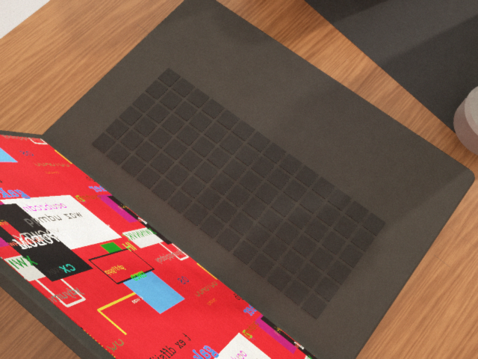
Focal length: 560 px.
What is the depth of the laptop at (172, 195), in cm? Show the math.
True size: about 35.1 cm
Opposite edges: (58, 119), (374, 330)
Size in pixels = sqrt((374 - 58)^2 + (330 - 119)^2) = 380 px
Depth = focal length * true size / size in pixels = 560 * 35.1 / 380 = 51.7 cm
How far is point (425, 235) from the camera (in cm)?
51.7
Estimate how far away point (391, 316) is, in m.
0.499
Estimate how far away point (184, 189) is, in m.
0.523
